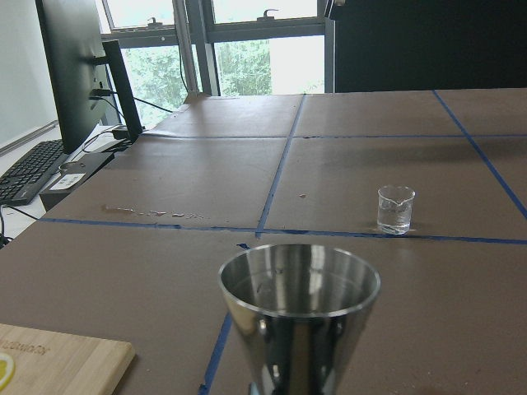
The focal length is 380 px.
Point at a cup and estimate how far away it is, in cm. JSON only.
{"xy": [390, 225], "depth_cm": 55.8}
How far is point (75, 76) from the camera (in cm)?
86.5
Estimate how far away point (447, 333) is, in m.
0.40
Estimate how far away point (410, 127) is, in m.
0.93
